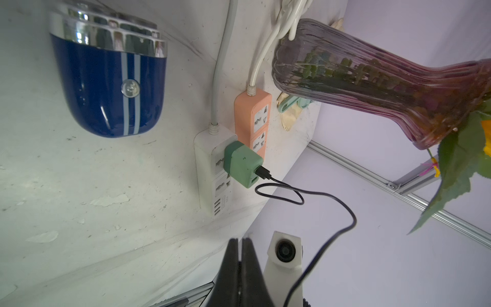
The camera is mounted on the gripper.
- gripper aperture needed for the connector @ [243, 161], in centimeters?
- Close to 5 cm.
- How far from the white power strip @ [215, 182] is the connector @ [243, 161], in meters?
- About 0.06 m, straight-line.
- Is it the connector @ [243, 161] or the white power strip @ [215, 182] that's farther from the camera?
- The white power strip, I'd say.
